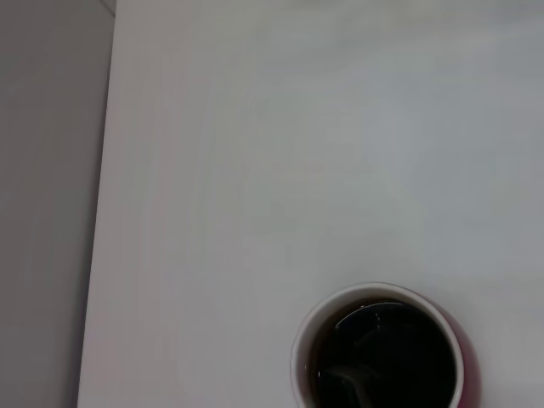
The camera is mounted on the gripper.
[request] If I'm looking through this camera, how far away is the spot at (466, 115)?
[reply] 35.6 centimeters
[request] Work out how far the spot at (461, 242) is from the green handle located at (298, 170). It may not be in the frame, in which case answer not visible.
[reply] not visible
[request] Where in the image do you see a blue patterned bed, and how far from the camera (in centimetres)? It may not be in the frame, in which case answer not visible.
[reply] not visible
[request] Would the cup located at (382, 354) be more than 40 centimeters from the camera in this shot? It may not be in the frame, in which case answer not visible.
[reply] No
